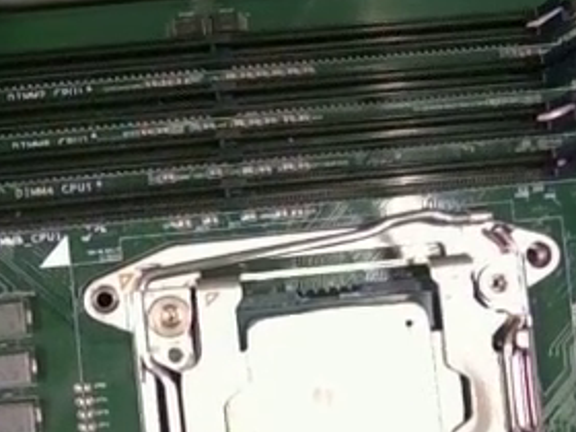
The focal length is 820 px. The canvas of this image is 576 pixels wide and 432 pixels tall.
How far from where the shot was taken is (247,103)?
17.7cm

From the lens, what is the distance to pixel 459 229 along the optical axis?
0.601 ft

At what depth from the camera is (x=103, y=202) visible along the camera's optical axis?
0.168 metres

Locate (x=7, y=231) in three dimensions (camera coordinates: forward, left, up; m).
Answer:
(0.164, 0.058, -0.003)

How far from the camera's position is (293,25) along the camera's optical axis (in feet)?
0.598

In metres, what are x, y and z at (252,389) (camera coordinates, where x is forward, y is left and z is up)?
(0.164, 0.007, -0.035)

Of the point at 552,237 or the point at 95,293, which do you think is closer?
the point at 95,293

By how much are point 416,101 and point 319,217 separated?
0.108ft

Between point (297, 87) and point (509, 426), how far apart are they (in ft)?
0.275

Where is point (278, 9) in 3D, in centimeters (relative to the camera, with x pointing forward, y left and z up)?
(18.2, 0.3, 4.4)

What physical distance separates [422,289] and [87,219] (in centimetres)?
7.1

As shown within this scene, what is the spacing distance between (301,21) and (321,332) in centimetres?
6.7

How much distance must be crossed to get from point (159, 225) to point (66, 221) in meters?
0.019

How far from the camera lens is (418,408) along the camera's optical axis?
171 millimetres

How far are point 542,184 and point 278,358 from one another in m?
0.071

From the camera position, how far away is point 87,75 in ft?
0.556

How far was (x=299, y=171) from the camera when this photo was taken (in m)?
0.178

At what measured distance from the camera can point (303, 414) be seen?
0.165 meters

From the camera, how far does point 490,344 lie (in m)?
0.177
